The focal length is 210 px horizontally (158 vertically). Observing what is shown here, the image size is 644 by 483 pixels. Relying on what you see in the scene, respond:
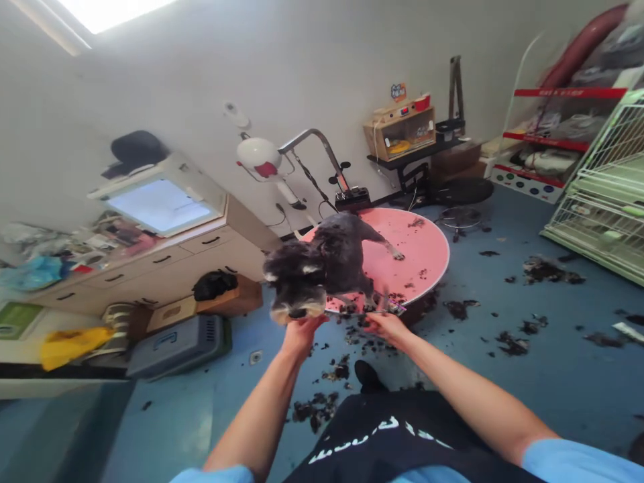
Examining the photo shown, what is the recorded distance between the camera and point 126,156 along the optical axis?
139.9cm

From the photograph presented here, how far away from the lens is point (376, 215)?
1.057m

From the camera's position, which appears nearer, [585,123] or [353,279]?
[353,279]

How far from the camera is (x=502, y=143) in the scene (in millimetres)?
1659

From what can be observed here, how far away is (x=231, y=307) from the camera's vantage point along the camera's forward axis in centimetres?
188.3

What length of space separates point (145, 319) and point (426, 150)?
3.171m

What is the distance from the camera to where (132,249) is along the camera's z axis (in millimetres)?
1739

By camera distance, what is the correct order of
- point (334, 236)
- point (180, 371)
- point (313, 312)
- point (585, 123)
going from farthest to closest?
1. point (180, 371)
2. point (585, 123)
3. point (334, 236)
4. point (313, 312)

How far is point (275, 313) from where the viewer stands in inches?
13.71

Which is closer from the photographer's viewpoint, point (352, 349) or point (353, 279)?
point (353, 279)

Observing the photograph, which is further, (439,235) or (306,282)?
(439,235)

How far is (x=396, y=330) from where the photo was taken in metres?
0.432

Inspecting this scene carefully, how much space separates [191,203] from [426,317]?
2.190 metres

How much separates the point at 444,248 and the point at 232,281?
5.402 ft

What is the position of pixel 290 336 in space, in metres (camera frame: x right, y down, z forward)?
(-0.060, 0.246, 0.417)

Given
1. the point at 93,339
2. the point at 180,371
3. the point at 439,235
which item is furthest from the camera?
the point at 93,339

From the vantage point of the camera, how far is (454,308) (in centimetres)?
128.2

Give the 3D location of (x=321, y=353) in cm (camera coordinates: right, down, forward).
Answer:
(0.1, 99.1, 141.2)

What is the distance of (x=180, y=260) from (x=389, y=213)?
1.644 metres

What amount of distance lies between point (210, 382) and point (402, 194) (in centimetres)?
264.8

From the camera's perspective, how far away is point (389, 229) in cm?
96.1

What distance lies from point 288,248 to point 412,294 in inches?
21.12

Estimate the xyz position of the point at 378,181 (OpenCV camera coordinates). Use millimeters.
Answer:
(516, -716, 1893)
